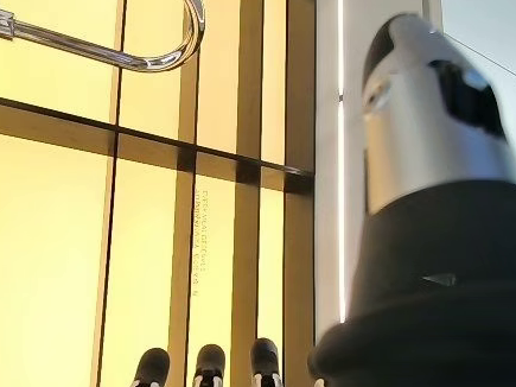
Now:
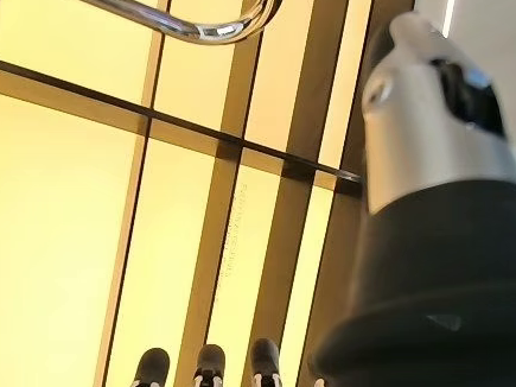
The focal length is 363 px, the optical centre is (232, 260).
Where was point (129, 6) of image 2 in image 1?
[91, 49]
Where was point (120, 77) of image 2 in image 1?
[90, 104]
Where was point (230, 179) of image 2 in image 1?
[190, 187]
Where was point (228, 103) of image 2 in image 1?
[181, 124]
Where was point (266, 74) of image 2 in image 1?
[209, 100]
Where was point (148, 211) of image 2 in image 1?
[123, 214]
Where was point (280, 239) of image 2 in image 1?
[242, 232]
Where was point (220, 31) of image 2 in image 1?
[163, 60]
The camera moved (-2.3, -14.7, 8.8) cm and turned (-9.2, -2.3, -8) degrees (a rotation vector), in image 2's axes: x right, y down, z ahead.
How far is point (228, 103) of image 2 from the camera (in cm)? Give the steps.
Same point in image 1: (181, 124)
Lens distortion: small
Corrected for the turn = (181, 124) rotated by (9.2, 2.3, 8) degrees = (217, 48)
Disparity in y = 48 - 103 = -55 px
Pixels from centre = 48 - 260 = -212 px
Depth = (focal length × move down - pixels from centre × move ahead) / disparity = (363 × (-14.7) - (-212) × 8.8) / (-55) = (-5336.1 - (-1865.6)) / (-55) = -3470.5 / (-55) = 63.1 cm
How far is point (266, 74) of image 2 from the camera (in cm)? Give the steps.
Same point in image 1: (209, 100)
Lens distortion: small
Corrected for the turn = (209, 100) rotated by (9.2, 2.3, 8) degrees = (251, 24)
Disparity in y = 24 - 74 = -50 px
Pixels from centre = 24 - 260 = -236 px
Depth = (focal length × move down - pixels from centre × move ahead) / disparity = (363 × (-14.7) - (-236) × 8.8) / (-50) = (-5336.1 - (-2076.8)) / (-50) = -3259.3 / (-50) = 65.2 cm
